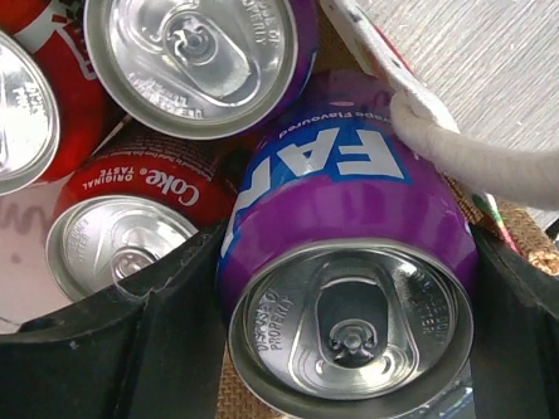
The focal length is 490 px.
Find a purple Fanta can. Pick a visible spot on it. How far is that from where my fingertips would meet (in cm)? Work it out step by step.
Where the fingertips would meet: at (346, 234), depth ≈ 14.9 cm
Purple Fanta can: at (349, 257), depth ≈ 10.4 cm
Forward = object depth - fingertip depth = 10.4 - 14.9 = -4.5 cm
Right of the fingertips ≈ 0.1 cm
Down from the fingertips ≈ 0.0 cm
Straight-line distance = √(forward² + right² + down²) = √((-4.5)² + 0.1² + 0.0²) = 4.5 cm
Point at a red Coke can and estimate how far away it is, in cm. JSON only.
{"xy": [33, 112], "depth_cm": 13.2}
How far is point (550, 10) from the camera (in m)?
0.252
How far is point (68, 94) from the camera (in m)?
0.135
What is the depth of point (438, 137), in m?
0.108
